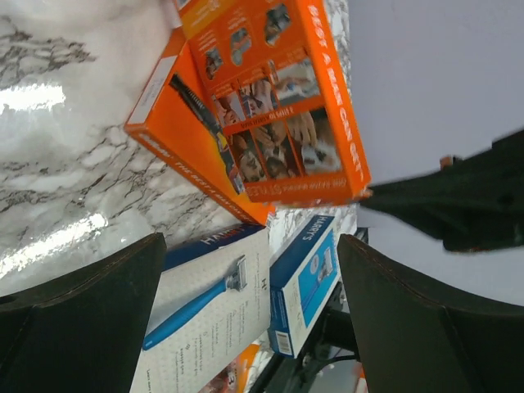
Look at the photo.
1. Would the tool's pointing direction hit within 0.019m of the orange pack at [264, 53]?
No
